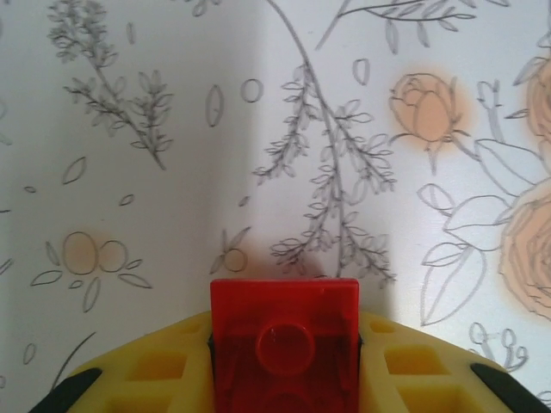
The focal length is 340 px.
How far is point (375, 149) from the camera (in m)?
0.092
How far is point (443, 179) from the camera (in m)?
0.091
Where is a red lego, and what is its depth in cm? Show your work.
Pixel: (286, 335)
Opposite edges: (214, 345), (357, 345)
Span in the image = 357 − 214 = 143 px
Actual span ≈ 3.1 cm
Depth = focal length × actual span ÷ span in the image = 340 × 3.1 ÷ 143 = 7.4 cm
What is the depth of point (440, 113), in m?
0.090
